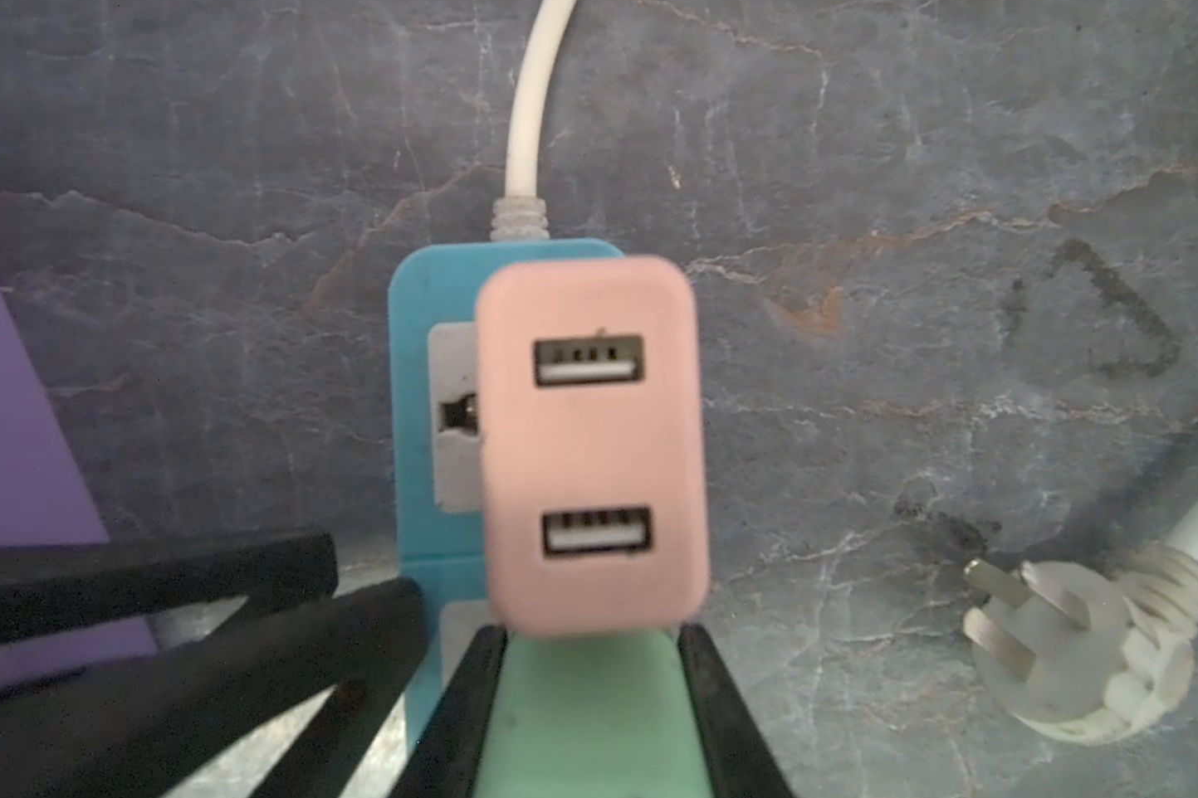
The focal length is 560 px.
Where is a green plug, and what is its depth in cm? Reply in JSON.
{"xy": [583, 742], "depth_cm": 6.1}
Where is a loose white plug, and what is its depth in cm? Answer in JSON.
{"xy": [1074, 646], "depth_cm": 11.8}
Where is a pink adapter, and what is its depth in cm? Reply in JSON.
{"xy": [591, 447], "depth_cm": 6.1}
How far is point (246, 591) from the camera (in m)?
0.105
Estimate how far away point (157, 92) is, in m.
0.136
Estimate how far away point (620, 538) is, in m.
0.062
